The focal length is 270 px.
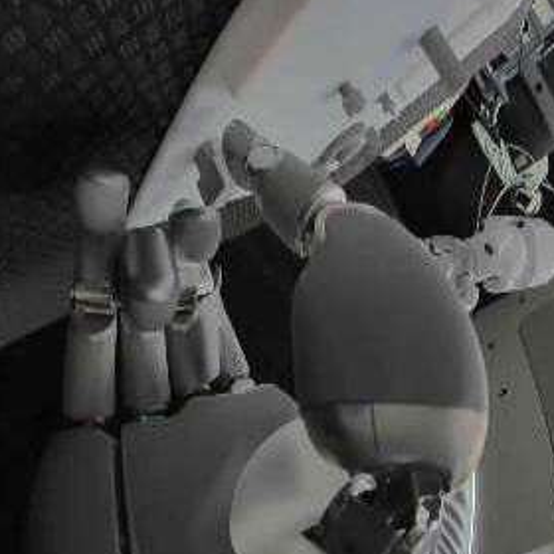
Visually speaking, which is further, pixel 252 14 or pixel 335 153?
pixel 335 153

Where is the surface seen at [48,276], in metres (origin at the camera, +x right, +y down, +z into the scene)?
(-0.146, 0.004, 0.132)

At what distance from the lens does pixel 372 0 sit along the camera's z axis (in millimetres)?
74

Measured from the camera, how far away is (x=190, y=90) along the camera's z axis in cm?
9.0

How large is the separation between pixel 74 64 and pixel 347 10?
9.1 centimetres

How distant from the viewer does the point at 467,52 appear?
10.58 inches

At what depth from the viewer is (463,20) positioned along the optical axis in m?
0.16

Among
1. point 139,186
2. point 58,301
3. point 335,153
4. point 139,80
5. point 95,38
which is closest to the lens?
point 95,38

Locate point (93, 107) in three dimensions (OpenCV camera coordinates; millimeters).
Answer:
(-63, -45, 69)

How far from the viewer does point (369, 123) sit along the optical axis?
0.31 meters

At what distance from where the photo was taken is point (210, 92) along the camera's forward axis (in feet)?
0.31

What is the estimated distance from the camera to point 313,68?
9.6cm

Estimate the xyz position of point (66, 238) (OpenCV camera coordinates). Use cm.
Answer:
(-11.6, -1.4, 11.8)

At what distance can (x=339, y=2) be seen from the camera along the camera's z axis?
0.07 m

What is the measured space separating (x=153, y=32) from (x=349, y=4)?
0.07 metres

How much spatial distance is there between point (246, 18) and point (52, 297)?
20.4 cm

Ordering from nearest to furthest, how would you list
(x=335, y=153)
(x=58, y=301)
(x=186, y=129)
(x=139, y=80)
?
(x=139, y=80), (x=186, y=129), (x=58, y=301), (x=335, y=153)

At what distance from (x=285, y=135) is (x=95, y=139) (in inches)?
5.10

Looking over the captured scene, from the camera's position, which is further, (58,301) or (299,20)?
(58,301)

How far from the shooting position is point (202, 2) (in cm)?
6.3

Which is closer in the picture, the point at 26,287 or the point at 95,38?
the point at 95,38

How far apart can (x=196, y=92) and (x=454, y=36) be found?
255mm

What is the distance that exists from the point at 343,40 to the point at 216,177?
0.07 metres
